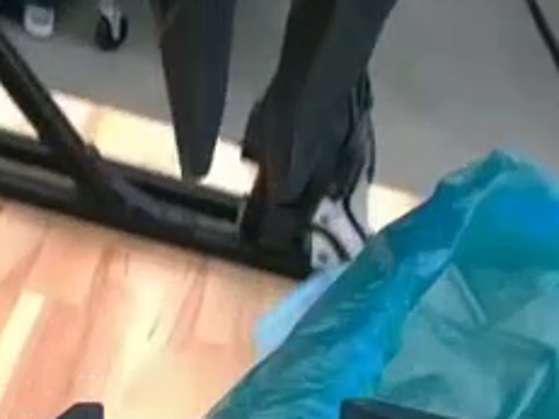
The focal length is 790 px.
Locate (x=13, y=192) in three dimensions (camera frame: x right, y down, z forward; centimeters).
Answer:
(-22.1, -1.5, 63.1)

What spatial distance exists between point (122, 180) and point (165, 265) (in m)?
0.078

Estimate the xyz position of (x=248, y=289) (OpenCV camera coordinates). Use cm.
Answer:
(-2.7, 6.5, 63.5)

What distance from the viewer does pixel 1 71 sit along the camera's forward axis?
56.8 cm

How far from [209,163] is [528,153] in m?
2.789

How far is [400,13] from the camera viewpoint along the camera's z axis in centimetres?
358.7

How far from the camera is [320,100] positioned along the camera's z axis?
18.3 centimetres

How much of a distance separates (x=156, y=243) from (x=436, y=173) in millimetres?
1995

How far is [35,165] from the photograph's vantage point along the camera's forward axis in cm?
65.4

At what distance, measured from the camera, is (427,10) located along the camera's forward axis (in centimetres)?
369.8

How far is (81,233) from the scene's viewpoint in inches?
24.69

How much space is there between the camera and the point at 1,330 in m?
0.518

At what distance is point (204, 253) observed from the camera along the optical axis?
0.652m

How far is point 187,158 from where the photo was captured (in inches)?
7.09

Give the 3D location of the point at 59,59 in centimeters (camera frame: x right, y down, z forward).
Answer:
(-67.9, -46.2, 239.6)
